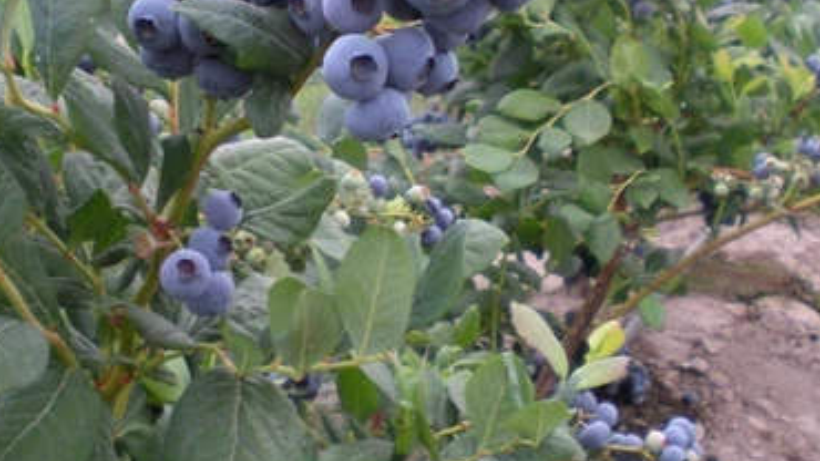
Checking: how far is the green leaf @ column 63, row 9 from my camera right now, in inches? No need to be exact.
Roughly 18 inches
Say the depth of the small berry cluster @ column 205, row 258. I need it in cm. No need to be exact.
Roughly 47 centimeters
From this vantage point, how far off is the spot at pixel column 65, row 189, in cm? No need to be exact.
Roughly 49 centimeters
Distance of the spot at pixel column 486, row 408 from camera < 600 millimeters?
Yep
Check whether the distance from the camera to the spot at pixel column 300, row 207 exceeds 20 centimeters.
Yep
